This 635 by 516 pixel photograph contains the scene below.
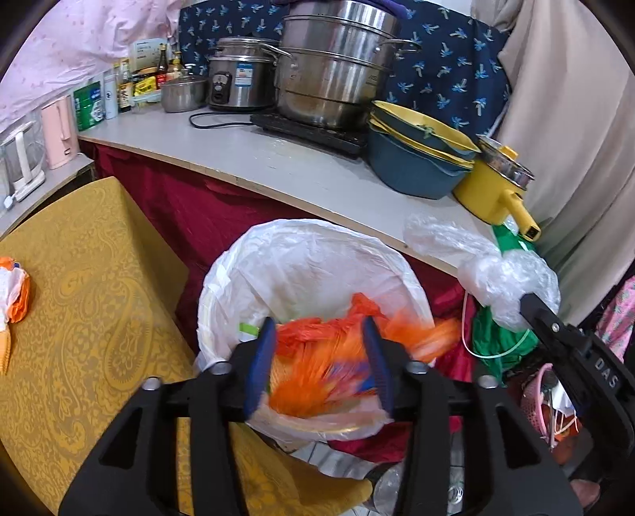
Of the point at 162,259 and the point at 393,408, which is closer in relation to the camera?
the point at 393,408

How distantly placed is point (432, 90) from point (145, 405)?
88.0cm

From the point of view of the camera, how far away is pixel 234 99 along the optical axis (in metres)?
0.588

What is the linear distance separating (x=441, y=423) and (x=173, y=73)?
1240 millimetres

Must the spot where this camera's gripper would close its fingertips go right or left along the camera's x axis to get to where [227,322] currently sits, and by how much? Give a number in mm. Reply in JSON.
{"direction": "left", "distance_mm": 100}

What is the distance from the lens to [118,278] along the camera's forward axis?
0.731ft

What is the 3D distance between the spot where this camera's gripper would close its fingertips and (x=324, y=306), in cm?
26.5

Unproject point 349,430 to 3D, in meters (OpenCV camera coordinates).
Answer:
(0.024, 0.139, 0.160)

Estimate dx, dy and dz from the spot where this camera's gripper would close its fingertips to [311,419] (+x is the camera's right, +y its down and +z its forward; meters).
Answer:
(-0.005, 0.099, 0.040)

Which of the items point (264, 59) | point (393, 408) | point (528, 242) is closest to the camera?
point (393, 408)

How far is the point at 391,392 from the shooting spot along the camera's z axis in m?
0.069

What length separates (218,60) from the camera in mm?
510

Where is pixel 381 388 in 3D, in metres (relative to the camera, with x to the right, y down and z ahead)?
(0.023, 0.049, 0.080)

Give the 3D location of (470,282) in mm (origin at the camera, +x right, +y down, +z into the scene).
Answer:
(119, 19, 165)

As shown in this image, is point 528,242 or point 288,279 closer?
point 288,279

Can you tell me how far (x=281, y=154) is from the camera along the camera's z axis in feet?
1.480

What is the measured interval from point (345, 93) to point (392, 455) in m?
1.072

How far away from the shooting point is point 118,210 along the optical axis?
0.303 meters

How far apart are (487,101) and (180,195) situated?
2.985 feet

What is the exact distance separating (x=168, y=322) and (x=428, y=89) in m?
0.886

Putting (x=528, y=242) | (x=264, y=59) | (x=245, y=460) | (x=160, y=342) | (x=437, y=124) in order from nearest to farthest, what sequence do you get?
(x=245, y=460), (x=160, y=342), (x=437, y=124), (x=264, y=59), (x=528, y=242)

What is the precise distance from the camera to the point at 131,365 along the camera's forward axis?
6.42 inches

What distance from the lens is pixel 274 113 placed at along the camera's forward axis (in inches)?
20.49

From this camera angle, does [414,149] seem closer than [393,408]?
No

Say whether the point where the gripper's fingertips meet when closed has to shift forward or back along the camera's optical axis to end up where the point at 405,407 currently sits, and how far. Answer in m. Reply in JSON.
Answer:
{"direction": "back", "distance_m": 0.069}

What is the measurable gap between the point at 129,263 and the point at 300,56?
0.483 metres

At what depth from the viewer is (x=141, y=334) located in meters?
0.188
